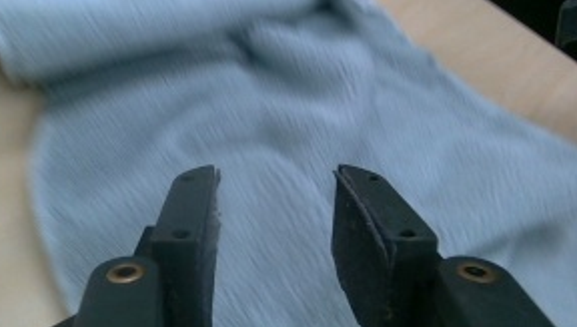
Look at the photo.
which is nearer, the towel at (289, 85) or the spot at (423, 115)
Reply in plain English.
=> Comparing the towel at (289, 85) with the spot at (423, 115), the nearer to the camera is the towel at (289, 85).
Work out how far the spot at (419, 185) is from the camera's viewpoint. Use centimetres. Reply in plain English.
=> The distance from the camera to the spot at (419, 185) is 26.5 centimetres.
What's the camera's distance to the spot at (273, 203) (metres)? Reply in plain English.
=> Looking through the camera, the spot at (273, 203) is about 0.208 metres away.
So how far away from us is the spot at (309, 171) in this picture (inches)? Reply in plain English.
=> From the viewpoint of this photo, the spot at (309, 171) is 9.1 inches away.
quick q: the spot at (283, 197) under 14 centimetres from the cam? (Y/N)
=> N
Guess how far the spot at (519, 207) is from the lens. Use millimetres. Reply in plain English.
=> The range from the camera to the spot at (519, 207) is 268 millimetres.
